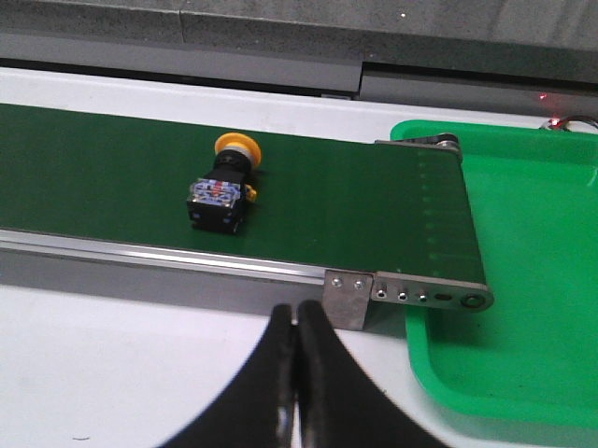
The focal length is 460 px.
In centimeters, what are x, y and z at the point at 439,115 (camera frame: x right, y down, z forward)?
(18.4, -12.5, 59.1)

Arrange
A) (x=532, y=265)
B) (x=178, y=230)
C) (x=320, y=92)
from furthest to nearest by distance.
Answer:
1. (x=320, y=92)
2. (x=532, y=265)
3. (x=178, y=230)

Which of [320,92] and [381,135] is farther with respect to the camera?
[320,92]

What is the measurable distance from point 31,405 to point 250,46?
435mm

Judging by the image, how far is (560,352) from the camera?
0.353 m

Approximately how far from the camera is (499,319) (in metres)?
0.373

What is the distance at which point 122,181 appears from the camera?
1.227ft

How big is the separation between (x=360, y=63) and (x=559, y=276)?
0.328m

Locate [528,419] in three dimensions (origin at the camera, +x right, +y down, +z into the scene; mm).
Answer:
(143, 127, 285)

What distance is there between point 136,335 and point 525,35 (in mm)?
527

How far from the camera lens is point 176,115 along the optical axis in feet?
1.859

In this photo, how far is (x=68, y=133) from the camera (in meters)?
0.415

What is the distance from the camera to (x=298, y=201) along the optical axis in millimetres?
367

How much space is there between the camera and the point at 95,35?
57.4cm

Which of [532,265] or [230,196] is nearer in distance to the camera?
[230,196]

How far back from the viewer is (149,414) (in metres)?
0.314

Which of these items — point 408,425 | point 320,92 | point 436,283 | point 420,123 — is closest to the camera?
point 408,425

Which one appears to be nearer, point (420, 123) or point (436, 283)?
point (436, 283)

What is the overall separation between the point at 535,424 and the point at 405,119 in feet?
1.245

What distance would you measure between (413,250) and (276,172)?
0.133 m

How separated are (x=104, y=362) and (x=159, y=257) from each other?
8.8 centimetres

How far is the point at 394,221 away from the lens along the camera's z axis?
0.354 metres

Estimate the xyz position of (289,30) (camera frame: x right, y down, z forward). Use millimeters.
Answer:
(-8, -215, 544)
